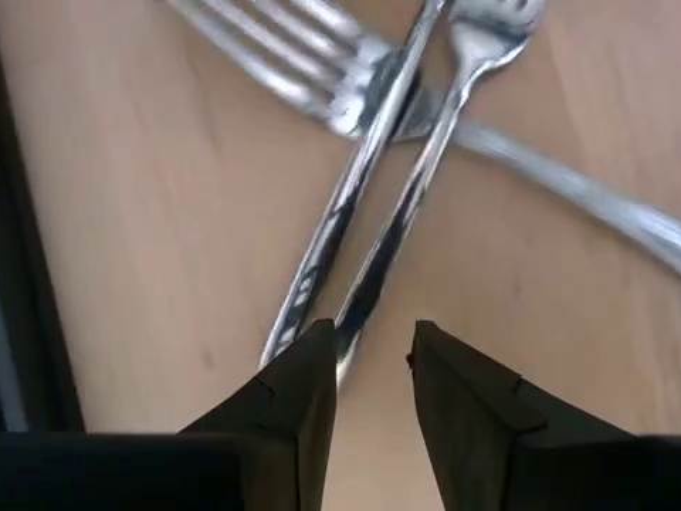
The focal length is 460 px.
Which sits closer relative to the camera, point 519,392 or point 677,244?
point 519,392

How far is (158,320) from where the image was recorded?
0.439ft

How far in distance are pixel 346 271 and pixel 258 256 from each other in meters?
0.03

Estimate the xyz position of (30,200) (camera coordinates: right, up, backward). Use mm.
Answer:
(-95, 17, -140)

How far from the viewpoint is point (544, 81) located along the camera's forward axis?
4.64 inches

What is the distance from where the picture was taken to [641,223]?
11.4 cm

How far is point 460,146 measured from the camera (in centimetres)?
12.1

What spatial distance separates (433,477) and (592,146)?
0.10 meters

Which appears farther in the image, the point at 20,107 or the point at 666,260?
the point at 20,107

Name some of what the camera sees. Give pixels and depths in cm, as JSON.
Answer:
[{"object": "fork", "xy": [399, 242], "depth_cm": 12.3}]

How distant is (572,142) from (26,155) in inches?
6.21

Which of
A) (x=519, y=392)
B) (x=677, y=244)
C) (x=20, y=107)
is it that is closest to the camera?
(x=519, y=392)

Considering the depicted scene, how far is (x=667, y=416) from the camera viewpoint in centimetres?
11.4

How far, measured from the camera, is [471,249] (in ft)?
0.40

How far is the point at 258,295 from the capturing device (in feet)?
0.42

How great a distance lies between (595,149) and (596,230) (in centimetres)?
2.0

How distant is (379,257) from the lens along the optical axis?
12.4 centimetres

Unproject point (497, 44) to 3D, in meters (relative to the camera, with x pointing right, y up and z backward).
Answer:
(0.041, 0.055, -0.119)
